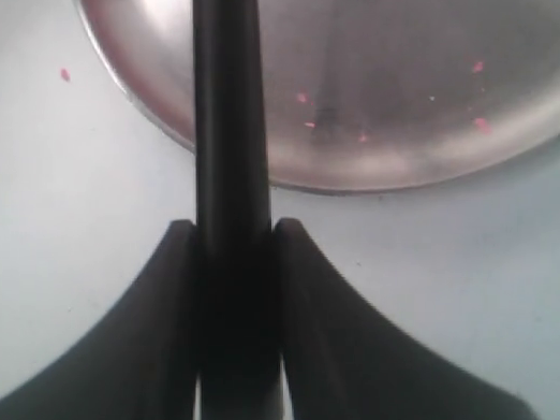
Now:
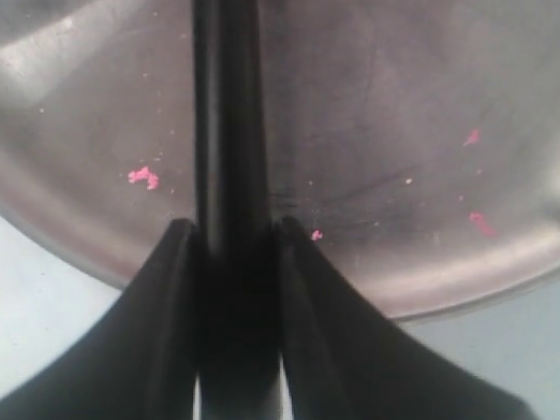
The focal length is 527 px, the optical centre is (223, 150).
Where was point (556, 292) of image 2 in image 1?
[539, 190]
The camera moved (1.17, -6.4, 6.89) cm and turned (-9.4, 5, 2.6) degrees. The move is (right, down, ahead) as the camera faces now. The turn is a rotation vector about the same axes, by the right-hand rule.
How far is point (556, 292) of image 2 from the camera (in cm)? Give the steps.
Match in image 1: (539, 190)
Lens distortion: small
With the camera's turn undone = (539, 190) rotated by (9.4, -5, -2.6) degrees = (480, 91)
Disparity in y = 91 − 292 = -201 px
Pixels from centre = 91 − 150 = -59 px
Depth = (focal length × move down − pixels from centre × move ahead) / disparity = (527 × (-6.4) − (-59) × 6.89) / (-201) = (-3372.8 − (-406.51)) / (-201) = -2966.29 / (-201) = 14.8 cm
